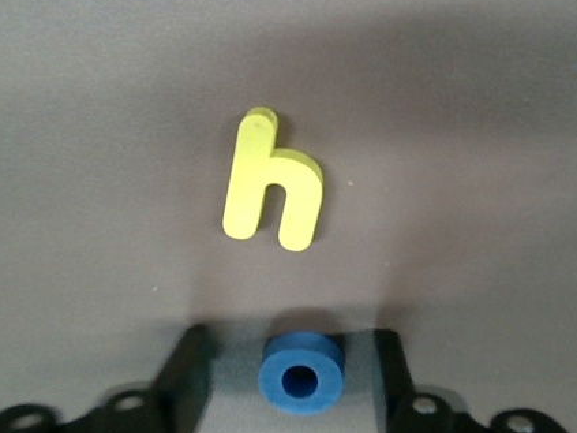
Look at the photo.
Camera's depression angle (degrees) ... 64 deg
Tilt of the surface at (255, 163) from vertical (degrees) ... 89 deg
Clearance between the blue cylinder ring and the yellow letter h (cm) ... 3.0 cm
